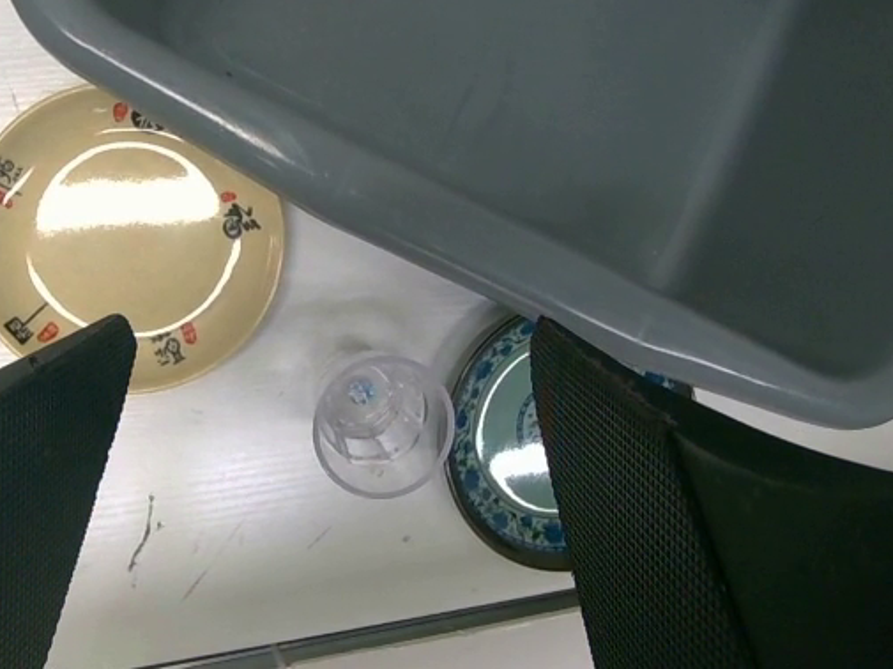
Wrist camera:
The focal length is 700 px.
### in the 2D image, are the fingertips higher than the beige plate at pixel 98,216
No.

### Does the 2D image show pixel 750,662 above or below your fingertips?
Pixel 750,662 appears below the fingertips in the 2D image.

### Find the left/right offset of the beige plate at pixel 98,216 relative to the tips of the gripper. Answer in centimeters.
The side-to-side move that centers the gripper on the beige plate at pixel 98,216 is 12.2 centimeters left.

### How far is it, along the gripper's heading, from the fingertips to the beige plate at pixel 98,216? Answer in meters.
The forward distance from the fingertips along the approach axis to the beige plate at pixel 98,216 is 0.147 meters.

